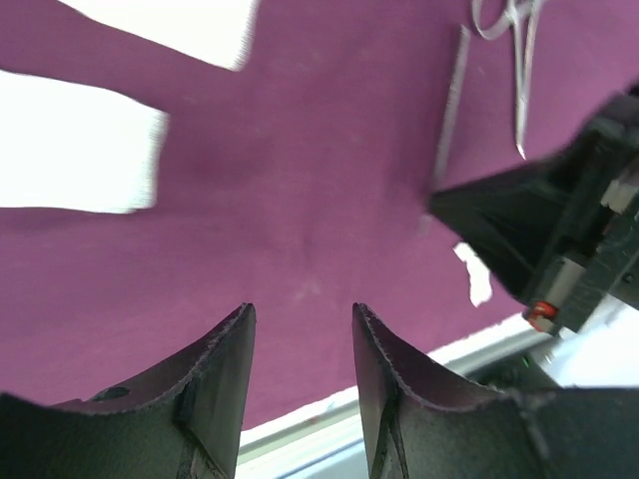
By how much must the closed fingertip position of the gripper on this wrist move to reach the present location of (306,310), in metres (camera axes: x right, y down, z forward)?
(-0.005, 0.021, 0.109)

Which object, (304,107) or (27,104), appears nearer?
(27,104)

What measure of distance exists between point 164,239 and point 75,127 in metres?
0.060

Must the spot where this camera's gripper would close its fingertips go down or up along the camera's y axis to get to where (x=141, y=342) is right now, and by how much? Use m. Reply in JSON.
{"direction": "down", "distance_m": 0.029}

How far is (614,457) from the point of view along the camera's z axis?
3.0cm

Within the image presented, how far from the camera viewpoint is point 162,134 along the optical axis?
0.149 metres

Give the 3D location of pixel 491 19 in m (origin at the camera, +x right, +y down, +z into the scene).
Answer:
(0.082, -0.111, 0.191)

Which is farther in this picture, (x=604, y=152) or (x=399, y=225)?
(x=399, y=225)

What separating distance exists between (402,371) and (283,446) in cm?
34.1

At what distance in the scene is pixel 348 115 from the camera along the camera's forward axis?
18.5 centimetres

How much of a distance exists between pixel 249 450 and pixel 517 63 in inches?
14.26

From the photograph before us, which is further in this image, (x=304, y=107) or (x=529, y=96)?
(x=529, y=96)

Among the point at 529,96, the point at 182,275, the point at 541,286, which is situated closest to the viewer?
the point at 541,286

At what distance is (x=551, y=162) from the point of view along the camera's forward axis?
148mm

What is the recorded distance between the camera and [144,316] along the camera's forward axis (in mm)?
197

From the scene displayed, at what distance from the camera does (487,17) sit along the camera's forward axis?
0.620ft

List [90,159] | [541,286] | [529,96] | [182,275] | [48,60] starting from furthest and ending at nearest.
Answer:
[529,96]
[182,275]
[541,286]
[90,159]
[48,60]

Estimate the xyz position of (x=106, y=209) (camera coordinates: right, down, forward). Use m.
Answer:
(-0.089, -0.014, 0.156)

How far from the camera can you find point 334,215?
0.219 m

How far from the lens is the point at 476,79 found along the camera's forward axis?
0.210 meters

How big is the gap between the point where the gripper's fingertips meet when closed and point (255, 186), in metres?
0.067

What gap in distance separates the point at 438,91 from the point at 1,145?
0.617 ft

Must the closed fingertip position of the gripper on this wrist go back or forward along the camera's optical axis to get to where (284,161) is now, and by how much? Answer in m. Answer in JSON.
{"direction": "forward", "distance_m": 0.034}

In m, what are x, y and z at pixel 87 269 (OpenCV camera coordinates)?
(-0.104, 0.012, 0.167)

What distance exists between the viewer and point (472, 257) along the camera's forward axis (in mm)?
323

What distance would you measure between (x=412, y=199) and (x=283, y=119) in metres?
0.107

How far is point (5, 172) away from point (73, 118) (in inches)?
1.17
